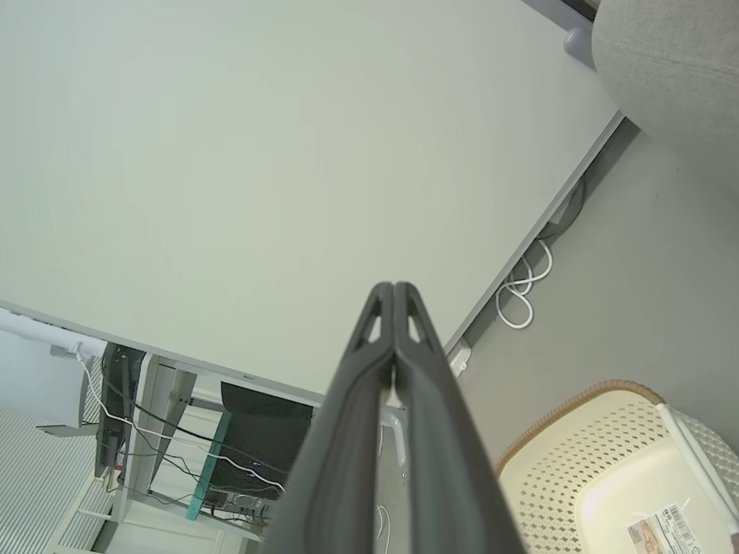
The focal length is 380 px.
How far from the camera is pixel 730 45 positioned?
191 mm

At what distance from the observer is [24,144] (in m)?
0.67

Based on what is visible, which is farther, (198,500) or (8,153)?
(198,500)

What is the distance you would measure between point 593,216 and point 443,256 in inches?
12.26

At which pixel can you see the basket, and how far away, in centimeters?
[600, 438], 46.0 centimeters

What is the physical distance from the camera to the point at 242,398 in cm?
172.3

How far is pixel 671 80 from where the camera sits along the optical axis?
0.808 feet

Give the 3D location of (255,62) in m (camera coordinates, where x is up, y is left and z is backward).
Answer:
(0.341, 0.181, -0.601)

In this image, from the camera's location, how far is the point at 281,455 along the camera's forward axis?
1.88 meters

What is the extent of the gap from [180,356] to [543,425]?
836 mm

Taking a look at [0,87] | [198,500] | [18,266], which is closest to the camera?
[0,87]

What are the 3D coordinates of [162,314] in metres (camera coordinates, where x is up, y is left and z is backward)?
(-0.084, 0.467, -0.877)

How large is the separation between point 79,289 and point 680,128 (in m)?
1.05

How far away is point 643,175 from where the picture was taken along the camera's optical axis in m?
0.63

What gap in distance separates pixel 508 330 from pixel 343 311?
1.261 feet

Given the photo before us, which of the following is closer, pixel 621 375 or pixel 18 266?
pixel 621 375

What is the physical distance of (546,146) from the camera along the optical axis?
2.210ft

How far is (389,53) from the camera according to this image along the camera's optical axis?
0.59 m
